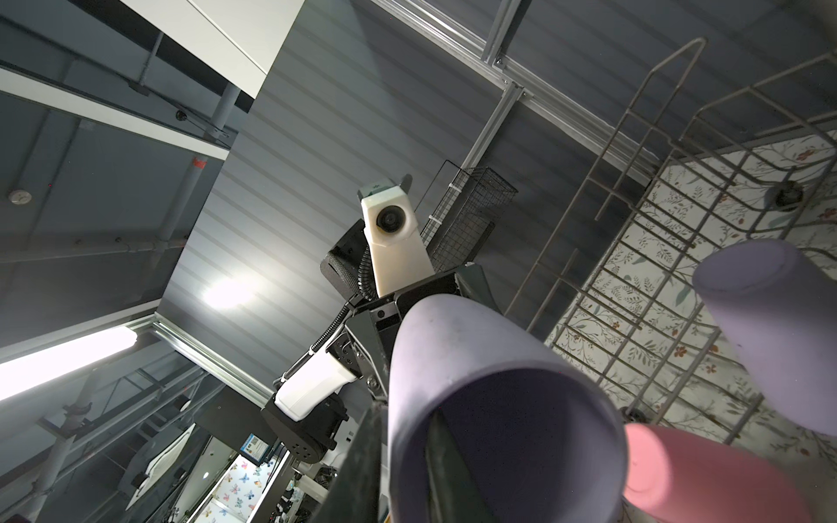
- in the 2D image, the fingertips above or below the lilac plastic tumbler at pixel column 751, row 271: Below.
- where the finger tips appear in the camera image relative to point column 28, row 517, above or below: Above.
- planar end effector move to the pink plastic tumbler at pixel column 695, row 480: 215 mm to the right and 148 mm down.
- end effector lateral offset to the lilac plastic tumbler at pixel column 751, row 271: 252 mm to the right.
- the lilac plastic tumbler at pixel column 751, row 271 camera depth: 215 mm.
